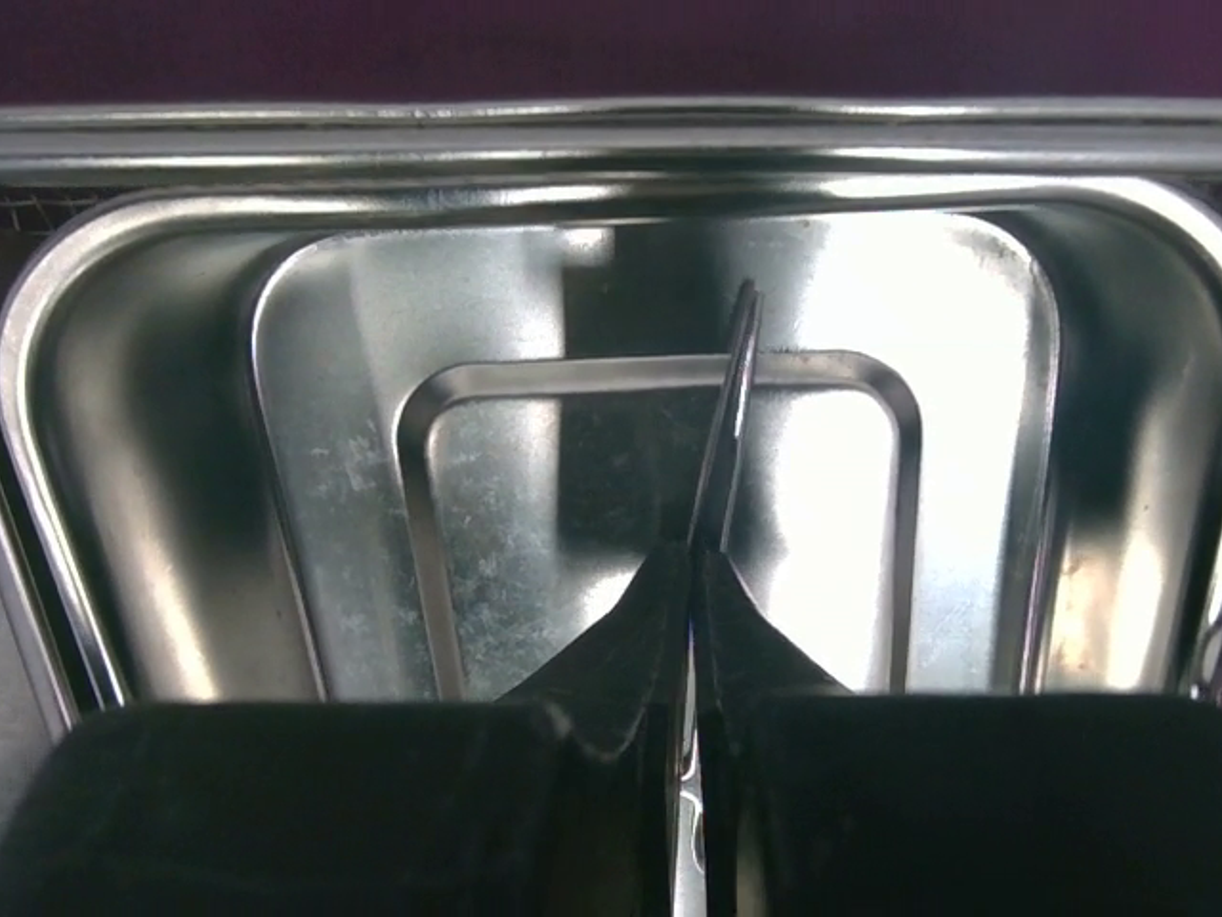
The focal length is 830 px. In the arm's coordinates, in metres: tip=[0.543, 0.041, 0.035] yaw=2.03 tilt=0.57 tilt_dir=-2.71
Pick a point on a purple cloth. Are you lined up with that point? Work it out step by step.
Purple cloth: at (63, 48)
Spot straight below the gripper: (686, 545)
Offset right in the picture ≈ -0.099 m
Offset up in the picture ≈ 0.087 m
Picture right, in the arm's axes = (cos(yaw), sin(yaw)) = (cos(2.03), sin(2.03)) = (-0.443, 0.896)
Picture up, in the arm's axes = (-sin(yaw), cos(yaw)) = (-0.896, -0.443)
Move = offset right * picture right + offset up * picture up = -0.099 * (-0.443, 0.896) + 0.087 * (-0.896, -0.443) = (-0.034, -0.127) m
Target = tip + move = (0.543, 0.041) + (-0.034, -0.127) = (0.509, -0.086) m
Length of the move = sqrt((-0.034)^2 + (-0.127)^2) = 0.131 m
Lined up (within 0.02 m)? 0.131 >= 0.02, so no
